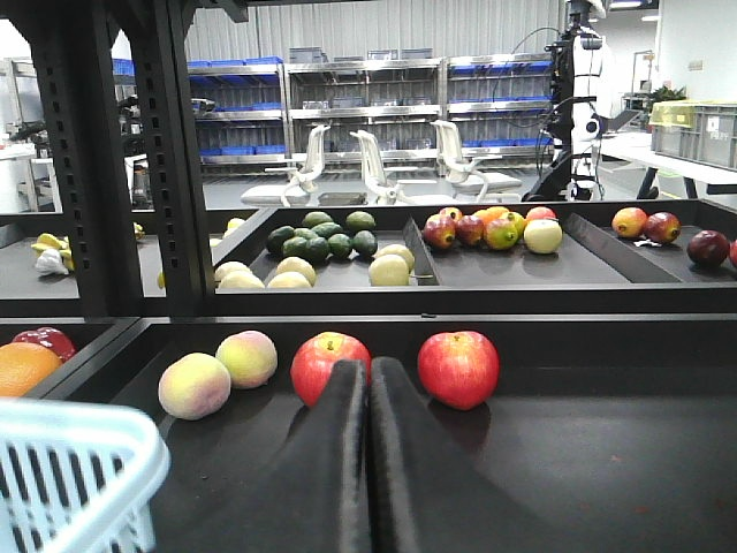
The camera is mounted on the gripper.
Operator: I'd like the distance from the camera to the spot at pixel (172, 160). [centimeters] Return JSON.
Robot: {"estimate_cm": 78.1}
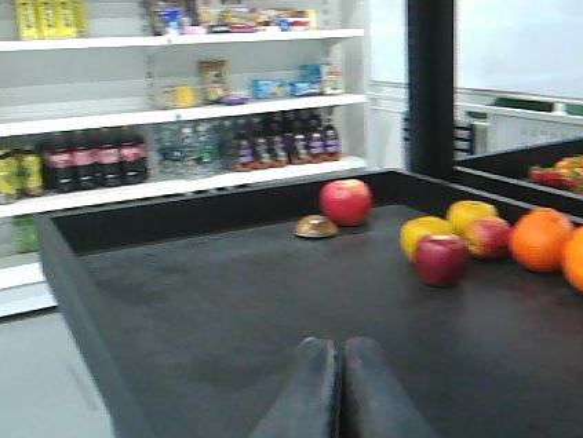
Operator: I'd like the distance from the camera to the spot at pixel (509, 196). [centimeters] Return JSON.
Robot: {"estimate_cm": 126.3}
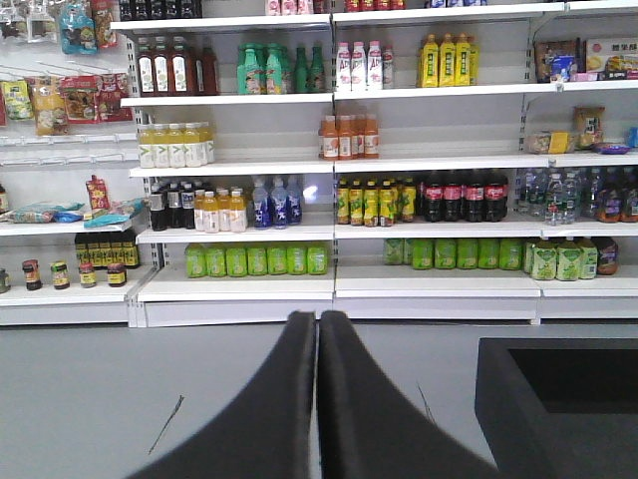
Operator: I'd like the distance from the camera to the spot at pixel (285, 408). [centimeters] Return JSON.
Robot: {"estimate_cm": 7.5}
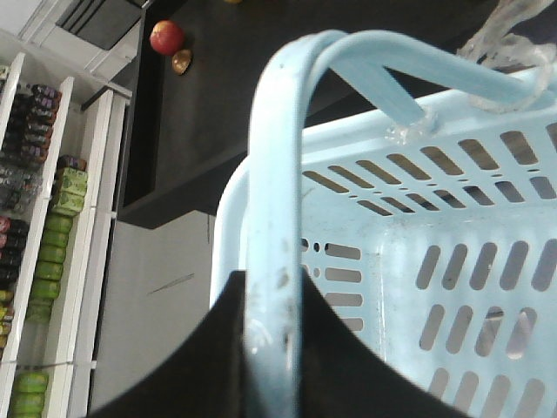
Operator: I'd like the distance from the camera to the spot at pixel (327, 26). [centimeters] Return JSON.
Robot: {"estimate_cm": 77.1}
